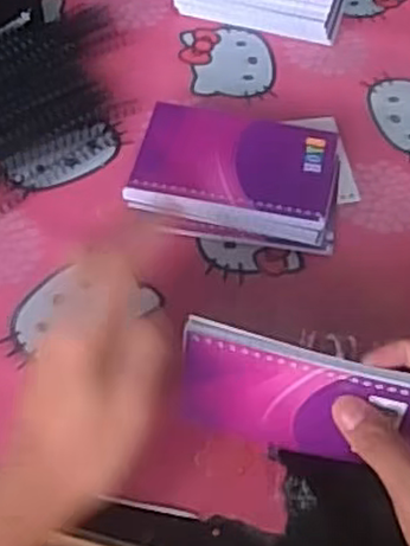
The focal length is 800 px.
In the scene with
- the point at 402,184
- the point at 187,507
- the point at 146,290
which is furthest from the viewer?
the point at 402,184

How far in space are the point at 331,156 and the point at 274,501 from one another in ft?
0.747

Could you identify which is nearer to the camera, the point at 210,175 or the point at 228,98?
the point at 210,175

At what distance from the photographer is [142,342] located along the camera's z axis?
392mm

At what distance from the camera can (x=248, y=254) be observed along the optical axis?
530mm

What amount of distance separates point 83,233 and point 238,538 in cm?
21.5

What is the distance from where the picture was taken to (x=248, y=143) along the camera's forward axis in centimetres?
54.5

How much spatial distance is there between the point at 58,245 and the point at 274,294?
0.143m

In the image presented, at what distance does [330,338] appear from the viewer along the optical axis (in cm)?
50.3

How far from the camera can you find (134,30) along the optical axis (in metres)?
0.643

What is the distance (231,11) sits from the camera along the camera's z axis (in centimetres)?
64.3

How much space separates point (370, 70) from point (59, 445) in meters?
0.397

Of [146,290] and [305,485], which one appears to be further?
[146,290]

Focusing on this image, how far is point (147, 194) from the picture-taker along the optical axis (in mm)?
529

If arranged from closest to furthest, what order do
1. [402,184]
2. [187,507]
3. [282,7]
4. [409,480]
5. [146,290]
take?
[409,480] → [187,507] → [146,290] → [402,184] → [282,7]

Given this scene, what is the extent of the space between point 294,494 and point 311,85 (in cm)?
31.4

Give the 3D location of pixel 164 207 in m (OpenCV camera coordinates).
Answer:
(-0.027, -0.043, 0.530)

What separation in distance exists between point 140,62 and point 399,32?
0.221 metres

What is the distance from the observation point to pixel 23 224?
0.543 metres

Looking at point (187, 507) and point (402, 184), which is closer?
point (187, 507)

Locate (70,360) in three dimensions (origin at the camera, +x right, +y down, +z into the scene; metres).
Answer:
(-0.061, 0.039, 0.382)

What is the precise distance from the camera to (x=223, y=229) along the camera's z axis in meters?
0.530

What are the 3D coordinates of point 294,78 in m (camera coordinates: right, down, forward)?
(0.070, -0.153, 0.618)
